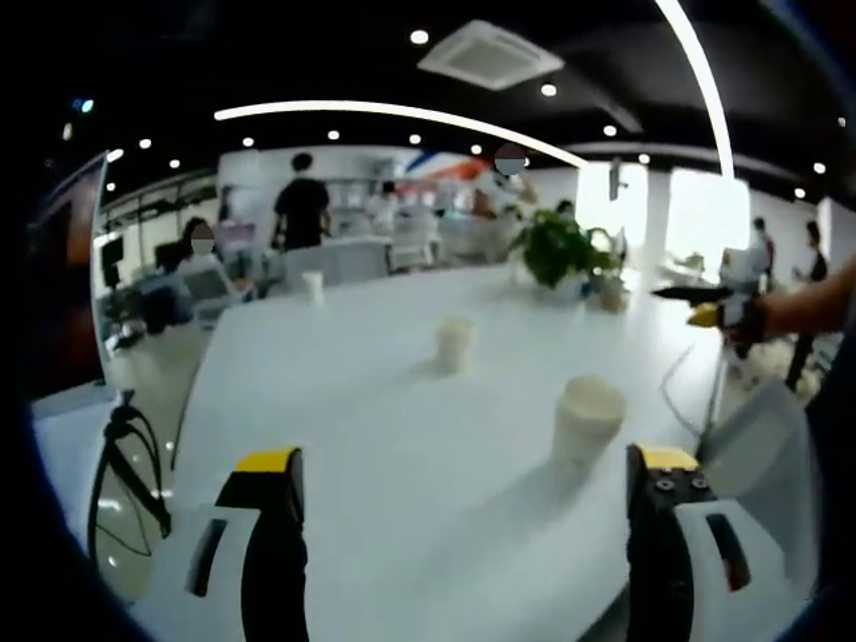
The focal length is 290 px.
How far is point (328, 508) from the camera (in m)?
0.243
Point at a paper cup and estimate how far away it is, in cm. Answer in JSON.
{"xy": [590, 408], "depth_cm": 25.8}
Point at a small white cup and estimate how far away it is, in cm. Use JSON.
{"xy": [456, 333], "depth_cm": 51.4}
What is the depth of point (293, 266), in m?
1.062
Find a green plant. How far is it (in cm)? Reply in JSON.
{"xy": [557, 246], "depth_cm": 85.6}
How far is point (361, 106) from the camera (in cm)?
312.3
